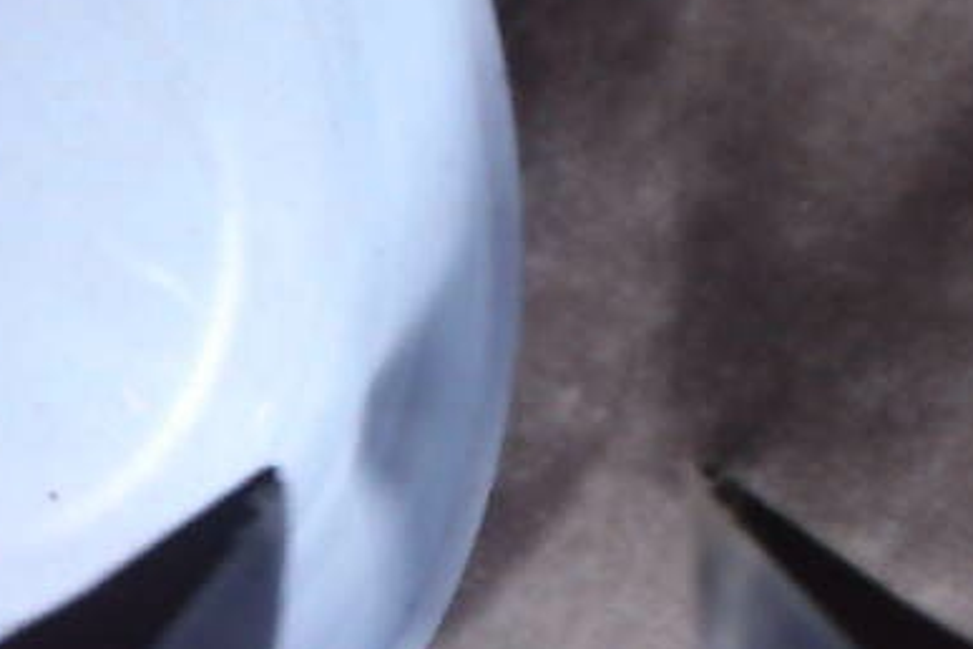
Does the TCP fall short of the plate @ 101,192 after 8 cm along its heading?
nope
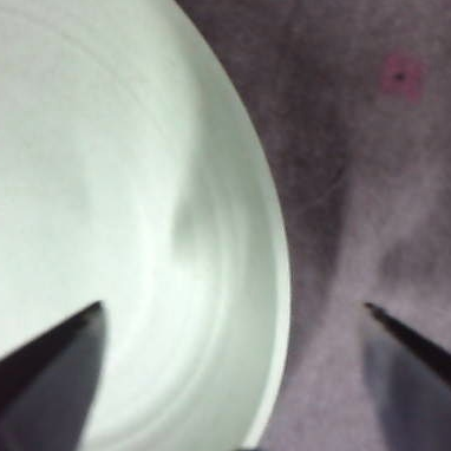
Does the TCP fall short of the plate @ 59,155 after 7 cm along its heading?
nope
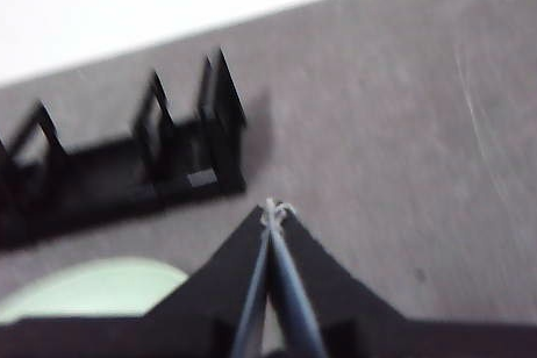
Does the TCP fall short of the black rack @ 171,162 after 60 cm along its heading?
nope
